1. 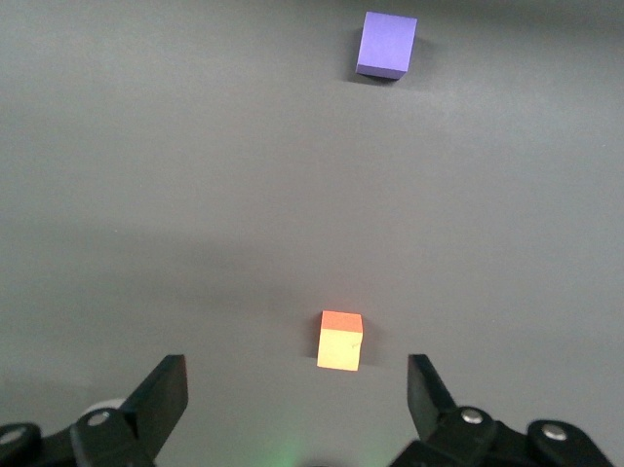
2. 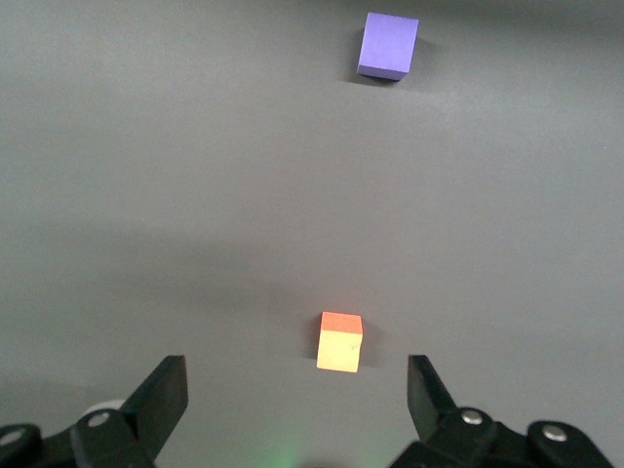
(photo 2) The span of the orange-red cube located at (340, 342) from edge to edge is 6cm.
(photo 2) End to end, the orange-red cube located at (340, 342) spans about 9cm.
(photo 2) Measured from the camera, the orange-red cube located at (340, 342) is 54cm away.
